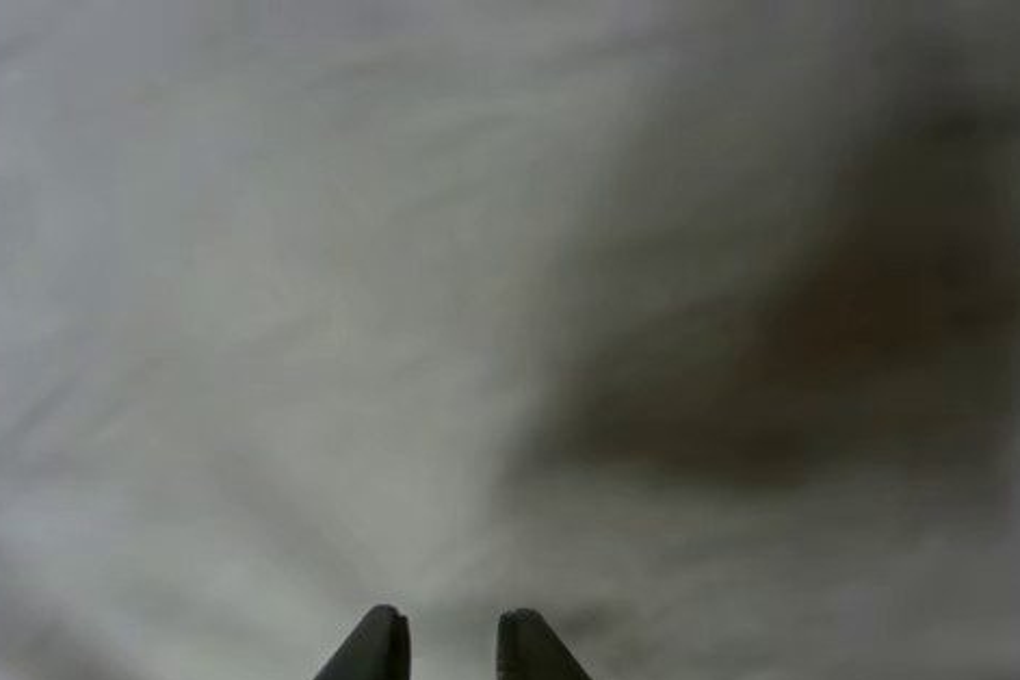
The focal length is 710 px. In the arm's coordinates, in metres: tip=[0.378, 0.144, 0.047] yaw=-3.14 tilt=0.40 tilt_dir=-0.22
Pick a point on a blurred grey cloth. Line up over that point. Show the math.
Blurred grey cloth: at (198, 325)
Spot straight below the gripper: (552, 480)
Error right in the image ≈ -0.087 m
Error up in the image ≈ 0.022 m
Image right, in the arm's axes = (cos(yaw), sin(yaw)) = (cos(-3.14), sin(-3.14)) = (-1.000, -0.002)
Image up, in the arm's axes = (-sin(yaw), cos(yaw)) = (0.002, -1.000)
Move = error right × image right + error up × image up = -0.087 × (-1.000, -0.002) + 0.022 × (0.002, -1.000) = (0.087, -0.022) m
Target = tip + move = (0.378, 0.144) + (0.087, -0.022) = (0.465, 0.122) m
Length of the move = √(0.087² + (-0.022)²) = 0.090 m
Lined up already (within 0.02 m)? 0.090 ≥ 0.02, so no
